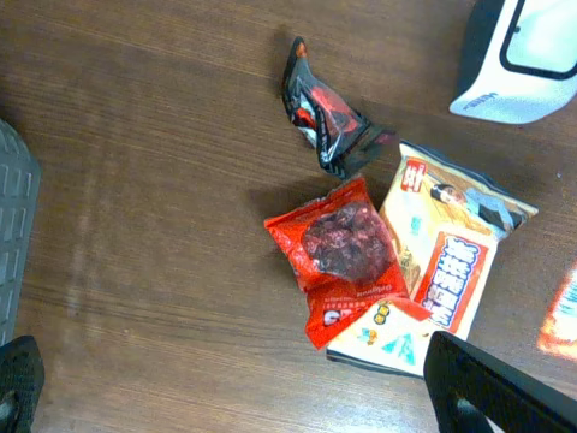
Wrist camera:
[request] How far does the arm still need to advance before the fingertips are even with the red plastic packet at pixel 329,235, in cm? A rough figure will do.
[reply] 24
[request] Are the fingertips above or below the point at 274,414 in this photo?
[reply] above
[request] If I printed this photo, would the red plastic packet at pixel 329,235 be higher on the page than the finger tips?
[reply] yes
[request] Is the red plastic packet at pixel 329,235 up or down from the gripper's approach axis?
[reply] down
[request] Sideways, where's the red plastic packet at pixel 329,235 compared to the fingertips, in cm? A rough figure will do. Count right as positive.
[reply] 9
